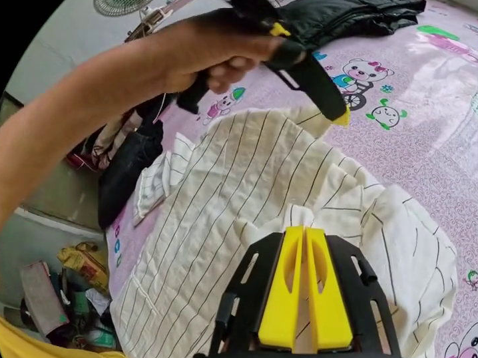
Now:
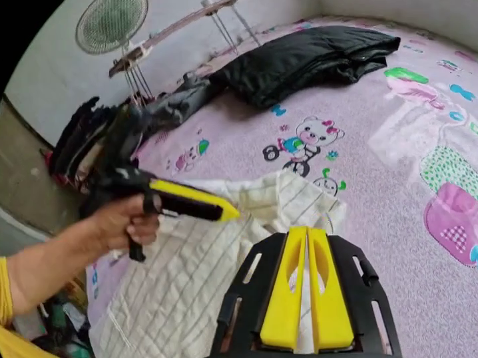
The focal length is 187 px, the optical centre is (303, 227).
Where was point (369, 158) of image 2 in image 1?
[424, 92]
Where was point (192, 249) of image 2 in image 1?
[238, 183]
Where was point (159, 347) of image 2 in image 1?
[195, 308]
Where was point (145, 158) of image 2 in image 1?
[169, 119]
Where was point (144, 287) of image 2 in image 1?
[175, 239]
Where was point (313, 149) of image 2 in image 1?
[365, 84]
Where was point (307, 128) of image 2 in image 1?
[354, 67]
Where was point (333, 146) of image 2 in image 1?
[386, 81]
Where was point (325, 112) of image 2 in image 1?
[368, 55]
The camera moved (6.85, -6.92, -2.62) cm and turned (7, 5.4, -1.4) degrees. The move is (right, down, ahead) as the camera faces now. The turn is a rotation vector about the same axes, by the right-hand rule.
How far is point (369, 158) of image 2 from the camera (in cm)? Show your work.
In image 1: (424, 92)
Lens distortion: too large to triangulate
Estimated depth ≈ 28.6 cm
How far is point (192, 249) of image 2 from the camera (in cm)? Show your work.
In image 1: (238, 183)
Lens distortion: too large to triangulate
Estimated depth ≈ 27.3 cm
